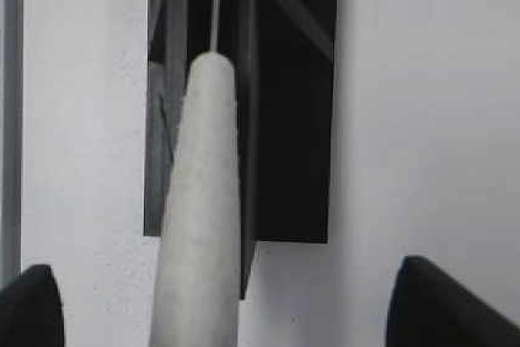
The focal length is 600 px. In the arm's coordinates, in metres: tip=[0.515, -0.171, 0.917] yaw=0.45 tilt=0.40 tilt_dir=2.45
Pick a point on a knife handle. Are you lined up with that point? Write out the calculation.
Knife handle: pixel (197, 279)
Spot straight below the gripper: (227, 311)
Gap right in the image ≈ -0.006 m
Gap up in the image ≈ 0.006 m
Image right, in the arm's axes = (cos(yaw), sin(yaw)) = (cos(0.45), sin(0.45)) = (0.900, 0.435)
Image up, in the arm's axes = (-sin(yaw), cos(yaw)) = (-0.435, 0.900)
Move = gap right × image right + gap up × image up = -0.006 × (0.900, 0.435) + 0.006 × (-0.435, 0.900) = (-0.008, 0.003) m
Target = tip + move = (0.515, -0.171) + (-0.008, 0.003) = (0.507, -0.168) m
Distance to move = √((-0.008)² + 0.003²) = 0.009 m
Lined up (within 0.02 m)? 0.009 < 0.02, so yes
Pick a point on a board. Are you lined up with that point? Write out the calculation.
Board: pixel (5, 158)
Spot straight below the gripper: (227, 311)
Gap right in the image ≈ -0.115 m
Gap up in the image ≈ 0.028 m
Image right, in the arm's axes = (cos(yaw), sin(yaw)) = (cos(0.45), sin(0.45)) = (0.900, 0.435)
Image up, in the arm's axes = (-sin(yaw), cos(yaw)) = (-0.435, 0.900)
Move = gap right × image right + gap up × image up = -0.115 × (0.900, 0.435) + 0.028 × (-0.435, 0.900) = (-0.116, -0.025) m
Target = tip + move = (0.515, -0.171) + (-0.116, -0.025) = (0.399, -0.196) m
Distance to move = √((-0.116)² + (-0.025)²) = 0.119 m
Lined up (within 0.02 m)? 0.119 ≥ 0.02, so no
